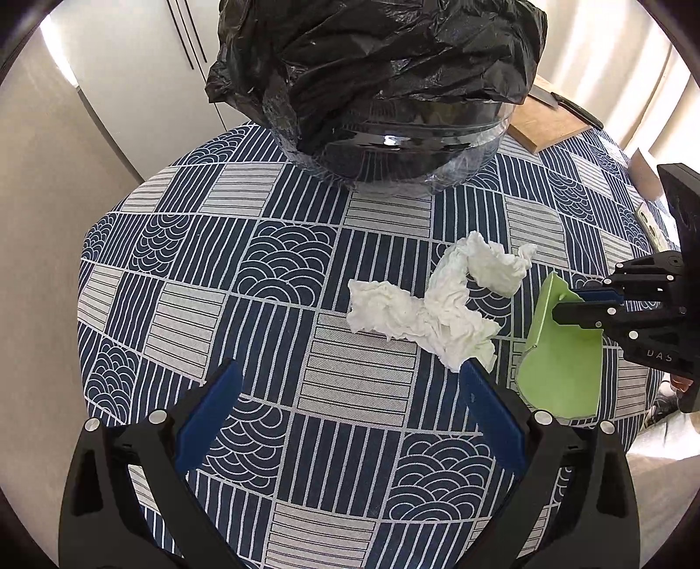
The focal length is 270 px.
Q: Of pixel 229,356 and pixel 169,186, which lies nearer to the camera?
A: pixel 229,356
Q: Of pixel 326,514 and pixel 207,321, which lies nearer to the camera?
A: pixel 326,514
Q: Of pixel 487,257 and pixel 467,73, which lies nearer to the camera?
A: pixel 467,73
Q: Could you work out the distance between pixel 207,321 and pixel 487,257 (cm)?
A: around 21.2 centimeters
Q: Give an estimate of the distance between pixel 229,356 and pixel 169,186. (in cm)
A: around 22.8 centimeters
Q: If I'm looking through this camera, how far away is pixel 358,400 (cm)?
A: around 16.9 centimeters
